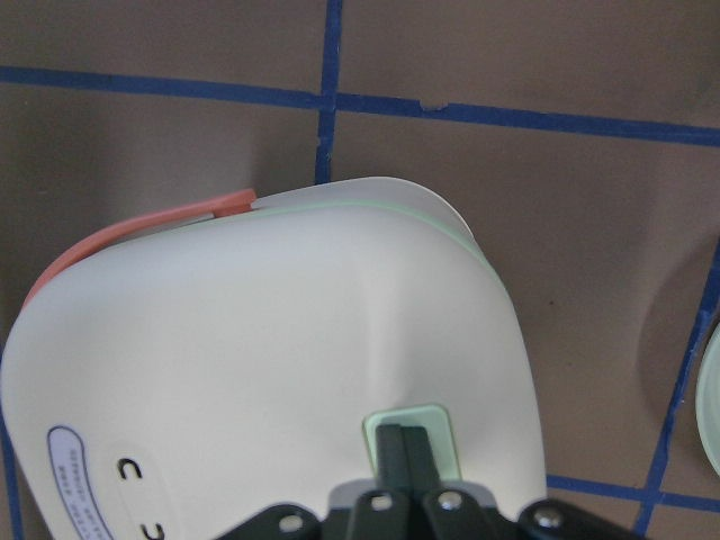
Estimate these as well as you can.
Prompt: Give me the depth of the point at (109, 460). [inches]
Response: About 6.7 in

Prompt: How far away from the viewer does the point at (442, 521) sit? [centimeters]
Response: About 10.7 cm

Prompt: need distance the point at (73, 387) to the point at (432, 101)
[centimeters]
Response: About 23.4 cm

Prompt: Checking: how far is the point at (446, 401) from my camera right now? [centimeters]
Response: About 15.4 cm

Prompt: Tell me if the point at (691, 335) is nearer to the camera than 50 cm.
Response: Yes

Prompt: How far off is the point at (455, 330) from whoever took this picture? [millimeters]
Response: About 153 mm

